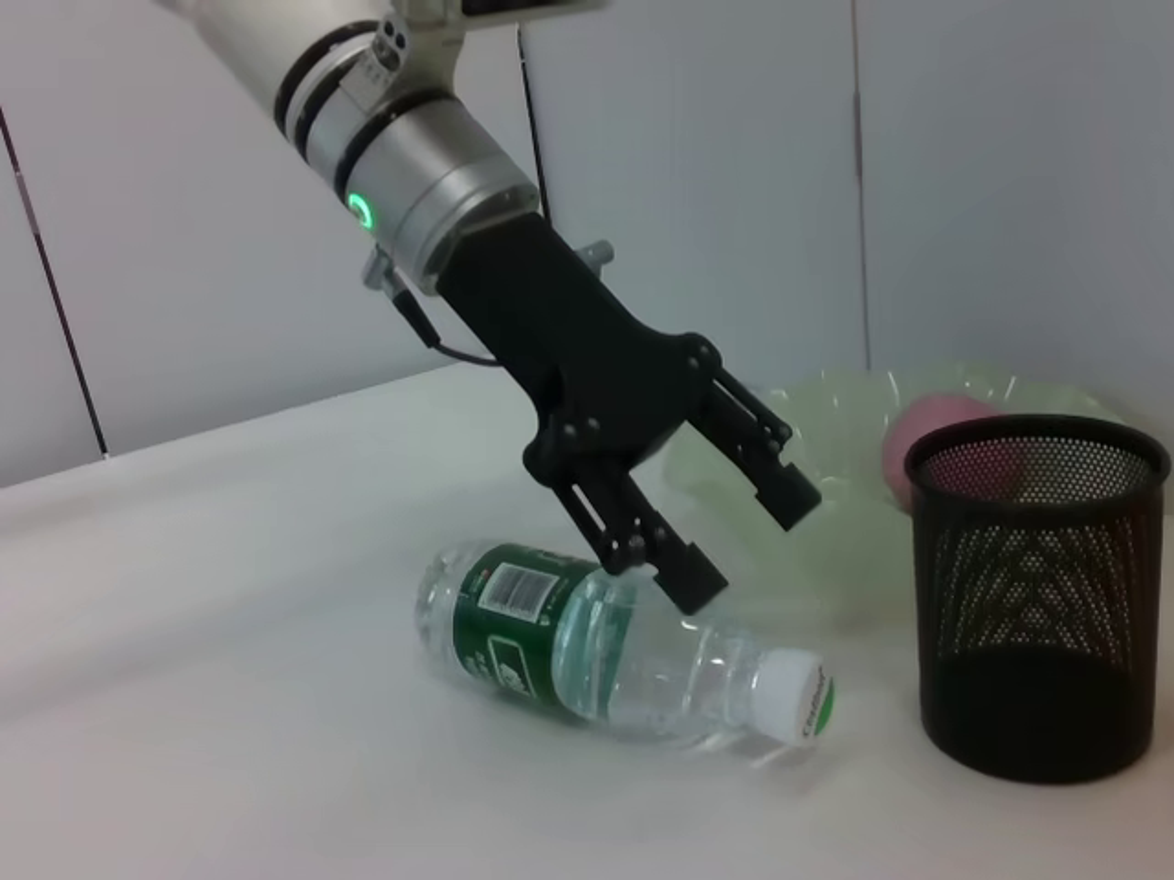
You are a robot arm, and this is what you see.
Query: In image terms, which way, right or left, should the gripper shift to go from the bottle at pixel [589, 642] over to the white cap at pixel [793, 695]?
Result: right
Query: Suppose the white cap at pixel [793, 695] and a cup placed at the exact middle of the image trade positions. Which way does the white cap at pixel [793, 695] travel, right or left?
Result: left
